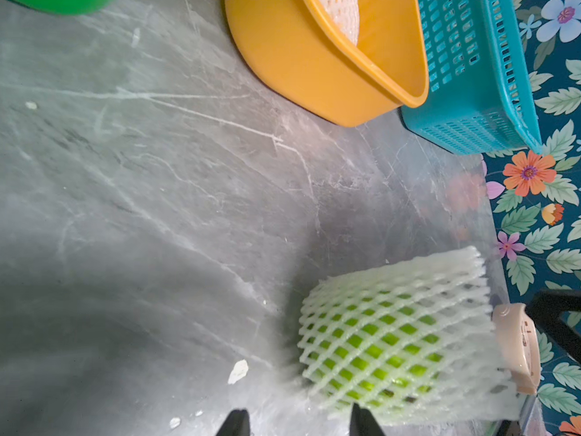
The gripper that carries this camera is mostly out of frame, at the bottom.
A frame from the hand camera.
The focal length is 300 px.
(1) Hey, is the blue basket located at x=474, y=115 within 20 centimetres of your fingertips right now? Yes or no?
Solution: no
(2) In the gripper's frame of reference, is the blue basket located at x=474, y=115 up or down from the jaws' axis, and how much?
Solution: up by 7.0 centimetres
